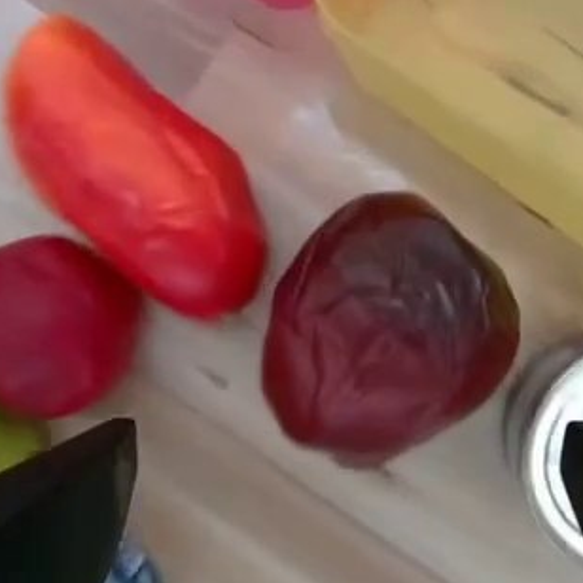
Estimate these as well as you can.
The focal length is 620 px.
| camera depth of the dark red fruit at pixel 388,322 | 17.5 cm. |
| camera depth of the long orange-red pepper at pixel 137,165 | 19.3 cm. |
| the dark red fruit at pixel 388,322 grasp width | 7.9 cm. |
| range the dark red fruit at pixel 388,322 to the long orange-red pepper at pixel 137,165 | 9.3 cm. |
